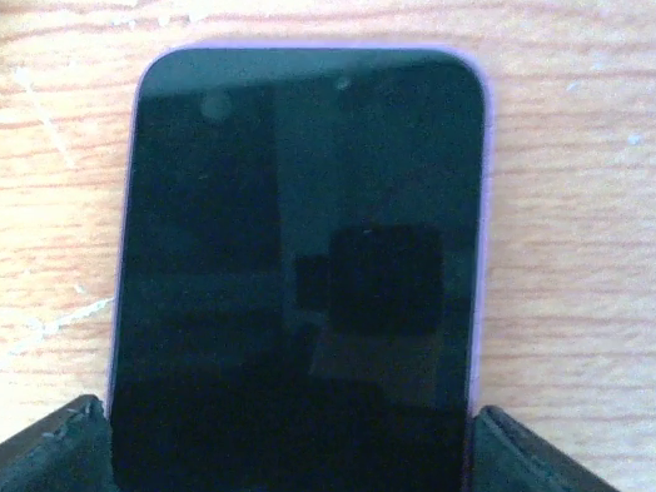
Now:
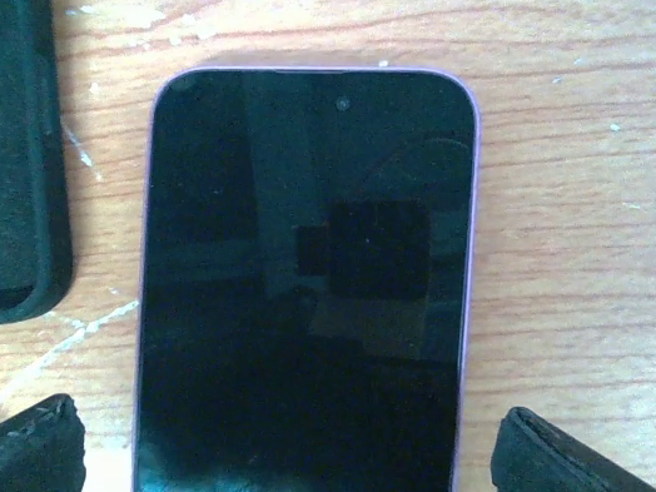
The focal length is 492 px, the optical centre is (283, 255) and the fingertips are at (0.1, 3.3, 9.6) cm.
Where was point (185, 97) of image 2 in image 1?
[172, 76]
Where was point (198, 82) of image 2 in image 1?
[186, 60]
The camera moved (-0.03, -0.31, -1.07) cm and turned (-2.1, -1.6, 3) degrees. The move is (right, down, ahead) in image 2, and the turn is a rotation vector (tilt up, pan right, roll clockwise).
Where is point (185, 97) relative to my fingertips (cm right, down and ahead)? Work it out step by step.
Match in image 1: (172, 76)
Lens distortion: small
With the camera's turn undone = (172, 76) rotated by (2.1, 1.6, -3) degrees = (175, 62)
Parallax in y = 62 - 97 = -35 px
Pixels from centre = 62 - 255 = -193 px
Depth = (focal length * move down - pixels from centre * move ahead) / parallax = (492 * (-0.31) - (-193) * (-1.07)) / (-35) = (-152.52 - 206.51) / (-35) = -359.03 / (-35) = 10.3 cm
Right of the camera = (x - centre x) * depth / focal length = (185 - 283) * 10.3 / 492 = -2.1 cm
Down from the camera = (y - centre y) * depth / focal length = (97 - 255) * 10.3 / 492 = -3.3 cm
Offset = (right, down, depth) - fingertips = (-2.1, -3.3, 10.3) - (0.1, 3.3, 9.6) = (-2.2, -6.6, 0.7) cm
Between the fingers? no
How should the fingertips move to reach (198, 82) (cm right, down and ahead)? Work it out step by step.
Match in image 1: (186, 60)
Lens distortion: small
With the camera's turn undone = (186, 60) rotated by (2.1, 1.6, -3) degrees = (188, 45)
Parallax in y = 45 - 82 = -37 px
Pixels from centre = 45 - 255 = -210 px
Depth = (focal length * move down - pixels from centre * move ahead) / parallax = (492 * (-0.31) - (-210) * (-1.07)) / (-37) = (-152.52 - 224.7) / (-37) = -377.22 / (-37) = 10.2 cm
Right of the camera = (x - centre x) * depth / focal length = (198 - 283) * 10.2 / 492 = -1.8 cm
Down from the camera = (y - centre y) * depth / focal length = (82 - 255) * 10.2 / 492 = -3.6 cm
Offset = (right, down, depth) - fingertips = (-1.8, -3.6, 10.2) - (0.1, 3.3, 9.6) = (-1.9, -6.9, 0.6) cm
Between the fingers? no
